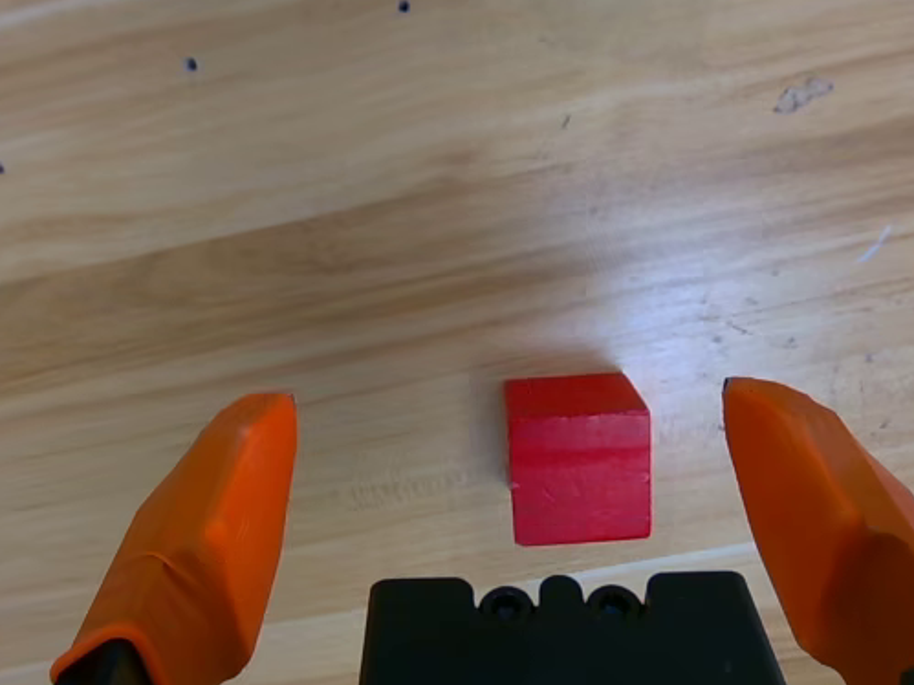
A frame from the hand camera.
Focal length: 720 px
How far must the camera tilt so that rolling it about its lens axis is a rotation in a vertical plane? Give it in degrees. 78
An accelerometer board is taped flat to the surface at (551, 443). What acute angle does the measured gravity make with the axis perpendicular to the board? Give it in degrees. 4
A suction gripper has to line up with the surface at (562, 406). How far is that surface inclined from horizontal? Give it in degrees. 88
